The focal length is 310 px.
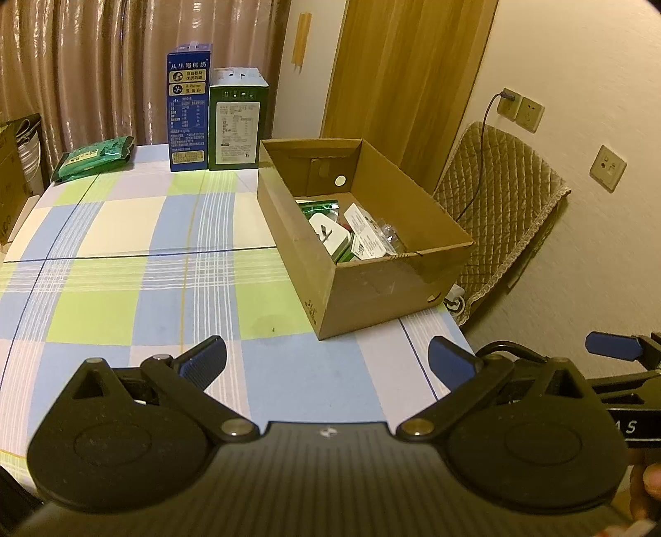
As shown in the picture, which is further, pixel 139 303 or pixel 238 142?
pixel 238 142

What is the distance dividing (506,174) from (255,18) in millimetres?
1246

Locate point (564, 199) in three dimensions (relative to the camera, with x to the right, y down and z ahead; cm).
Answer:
(59.7, -16.6, 59.5)

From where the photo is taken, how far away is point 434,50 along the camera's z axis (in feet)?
2.29

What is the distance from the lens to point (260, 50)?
1.15 meters

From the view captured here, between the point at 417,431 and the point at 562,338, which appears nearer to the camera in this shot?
the point at 417,431

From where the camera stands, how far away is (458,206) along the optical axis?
878 mm

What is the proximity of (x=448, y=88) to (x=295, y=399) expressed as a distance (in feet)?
3.12

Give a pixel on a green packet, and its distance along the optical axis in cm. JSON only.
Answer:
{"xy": [93, 157], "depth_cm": 50.5}

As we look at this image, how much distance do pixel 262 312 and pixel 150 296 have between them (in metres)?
0.15

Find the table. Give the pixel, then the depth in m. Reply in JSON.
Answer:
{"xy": [124, 264], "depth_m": 0.378}

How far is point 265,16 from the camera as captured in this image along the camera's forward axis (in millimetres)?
1032

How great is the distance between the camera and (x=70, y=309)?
0.984 ft

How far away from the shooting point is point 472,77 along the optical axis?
785 mm

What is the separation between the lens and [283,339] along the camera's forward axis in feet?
1.17

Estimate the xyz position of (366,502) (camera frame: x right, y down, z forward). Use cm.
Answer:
(0.6, 4.0, 3.9)

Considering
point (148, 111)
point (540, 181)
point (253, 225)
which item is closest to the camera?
point (253, 225)

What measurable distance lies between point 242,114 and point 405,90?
503 mm

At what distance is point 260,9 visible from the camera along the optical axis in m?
1.00
